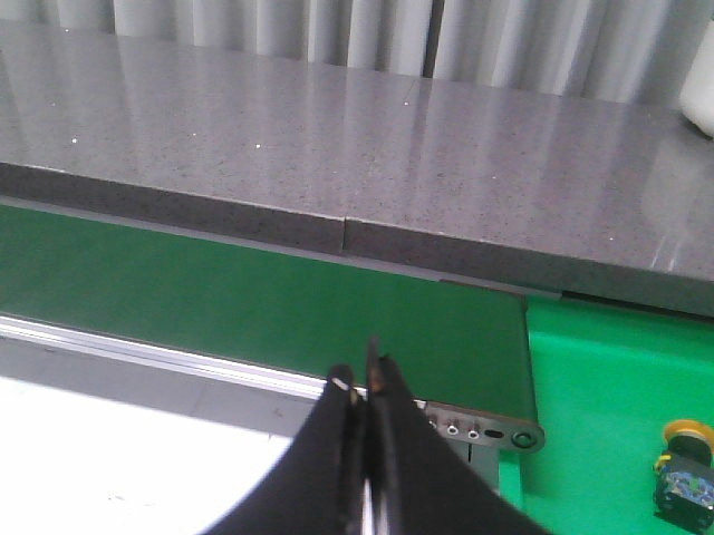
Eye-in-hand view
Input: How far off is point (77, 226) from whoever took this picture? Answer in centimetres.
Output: approx. 53 centimeters
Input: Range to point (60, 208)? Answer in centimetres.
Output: approx. 60 centimeters
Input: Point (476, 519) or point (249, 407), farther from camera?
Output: point (249, 407)
